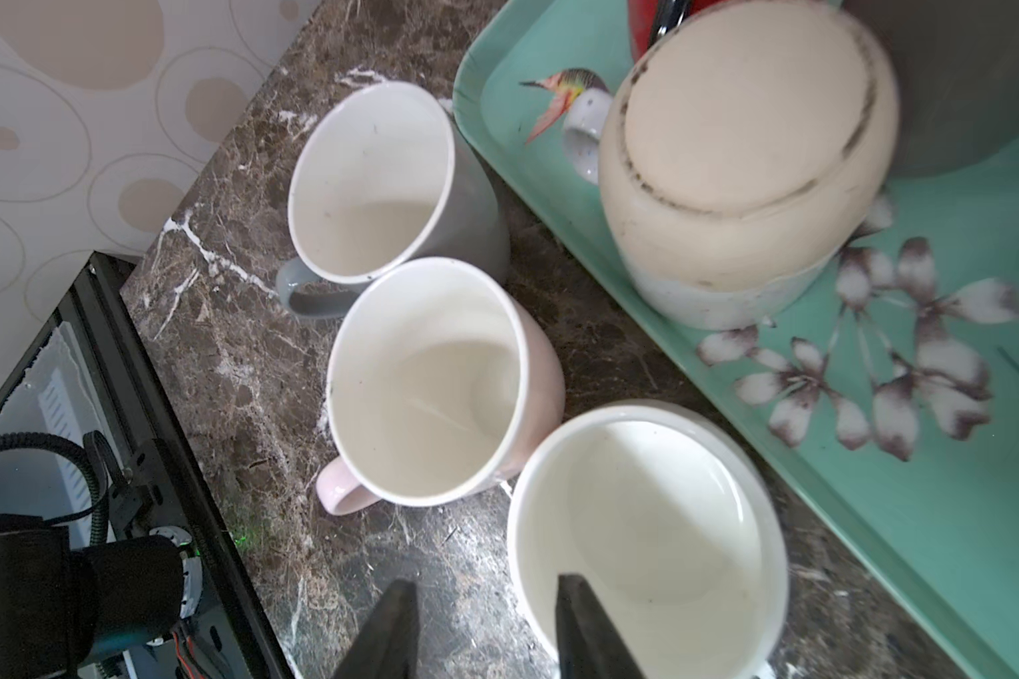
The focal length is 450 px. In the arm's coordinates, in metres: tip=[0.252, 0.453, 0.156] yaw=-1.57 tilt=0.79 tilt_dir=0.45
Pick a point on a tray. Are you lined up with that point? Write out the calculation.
Tray: at (956, 574)
Going straight down, the gripper lands at: (598, 517)
Offset right in the picture ≈ 0.132 m
Offset up in the picture ≈ -0.013 m
Picture right, in the arm's axes = (cos(yaw), sin(yaw)) = (cos(-1.57), sin(-1.57)) = (0.001, -1.000)
Picture up, in the arm's axes = (-sin(yaw), cos(yaw)) = (1.000, 0.001)
Move = offset right × picture right + offset up × picture up = 0.132 × (0.001, -1.000) + (-0.013) × (1.000, 0.001) = (-0.013, -0.132) m
Target = tip + move = (0.252, 0.453) + (-0.013, -0.132) = (0.239, 0.321) m
Length of the move = √((-0.013)² + (-0.132)²) = 0.133 m
Lined up (within 0.02 m)? 0.133 ≥ 0.02, so no
